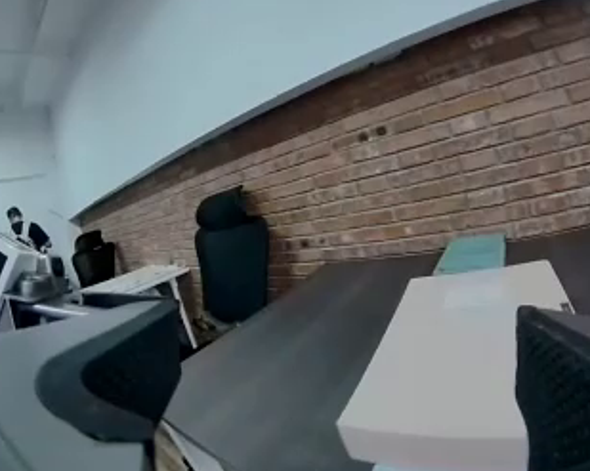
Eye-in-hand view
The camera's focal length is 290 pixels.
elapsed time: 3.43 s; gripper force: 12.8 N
closer to camera: the spot seen at x=457, y=370 or the surface at x=501, y=174?
Answer:
The spot seen at x=457, y=370.
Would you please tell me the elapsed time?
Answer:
3.43 s
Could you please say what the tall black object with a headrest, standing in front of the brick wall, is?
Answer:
An office chair
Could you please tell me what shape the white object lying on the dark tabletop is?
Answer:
It is a flat rectangular box shape.
I need the actual distance from the spot seen at x=457, y=370 to the surface at x=501, y=174, not the on-screen one. Answer in cm.
Answer:
70 centimeters.
the depth at the surface at x=373, y=233, in cm?
Answer:
104 centimeters.
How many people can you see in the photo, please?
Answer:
There is one person in view.
